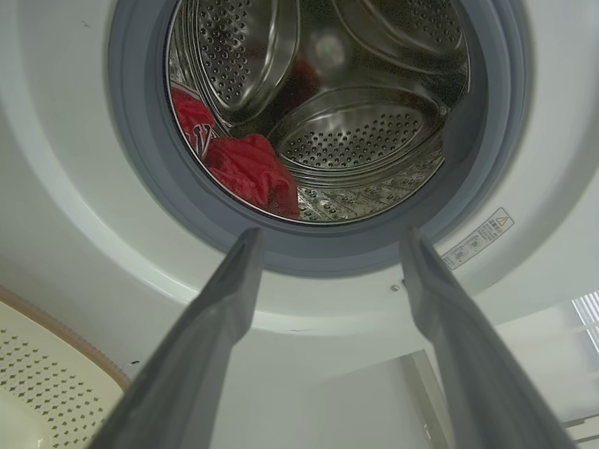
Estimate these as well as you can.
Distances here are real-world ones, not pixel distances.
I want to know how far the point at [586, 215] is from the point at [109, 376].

523 millimetres

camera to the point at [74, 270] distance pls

398 millimetres

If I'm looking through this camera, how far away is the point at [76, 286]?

412 millimetres

